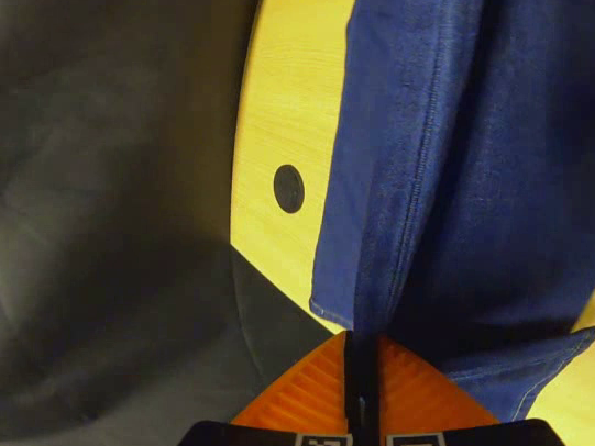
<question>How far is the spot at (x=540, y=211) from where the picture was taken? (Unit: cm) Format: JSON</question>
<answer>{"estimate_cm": 16.0}</answer>
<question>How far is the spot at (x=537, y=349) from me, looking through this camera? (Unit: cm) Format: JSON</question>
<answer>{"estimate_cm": 15.9}</answer>
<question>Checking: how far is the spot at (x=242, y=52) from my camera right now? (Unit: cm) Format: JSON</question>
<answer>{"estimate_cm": 40.6}</answer>
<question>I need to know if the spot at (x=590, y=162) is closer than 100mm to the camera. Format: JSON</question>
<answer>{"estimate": false}</answer>
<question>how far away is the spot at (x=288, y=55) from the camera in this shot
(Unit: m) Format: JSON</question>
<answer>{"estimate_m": 0.347}</answer>
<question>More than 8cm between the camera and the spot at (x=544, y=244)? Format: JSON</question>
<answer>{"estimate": true}</answer>
